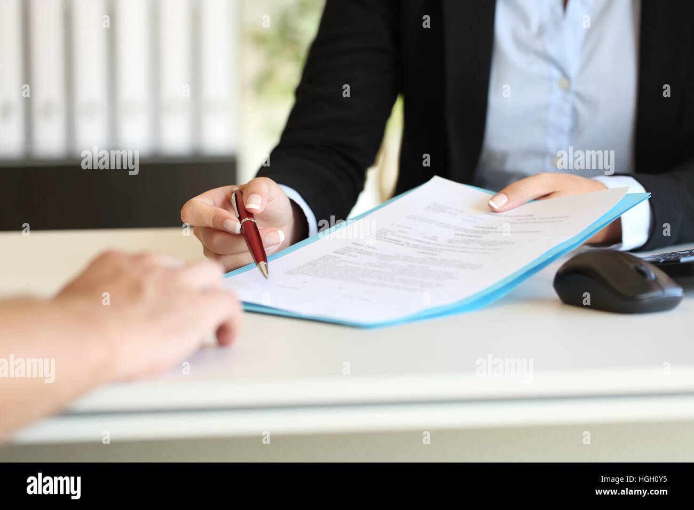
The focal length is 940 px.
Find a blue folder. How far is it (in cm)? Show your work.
Location: (471, 300)
Opposite edges: (245, 307), (647, 196)
Apparent size = sqrt((647 - 245)^2 + (307 - 196)^2) = 417 px
Physical size ≈ 32.4 cm
Distance from the camera = focal length * physical size / apparent size = 940 * 32.4 / 417 = 73.0 cm
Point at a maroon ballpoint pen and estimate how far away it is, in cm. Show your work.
Location: (250, 232)
Opposite edges: (234, 188), (266, 277)
Apparent size = sqrt((266 - 234)^2 + (277 - 188)^2) = 95 px
Physical size ≈ 8.3 cm
Distance from the camera = focal length * physical size / apparent size = 940 * 8.3 / 95 = 82.1 cm
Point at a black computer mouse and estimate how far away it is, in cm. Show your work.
Location: (615, 284)
Opposite edges: (556, 276), (682, 293)
Apparent size = sqrt((682 - 556)^2 + (293 - 276)^2) = 127 px
Physical size ≈ 9.7 cm
Distance from the camera = focal length * physical size / apparent size = 940 * 9.7 / 127 = 71.8 cm
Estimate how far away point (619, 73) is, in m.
1.208
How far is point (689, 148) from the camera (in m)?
1.163
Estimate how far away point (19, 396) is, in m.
0.535
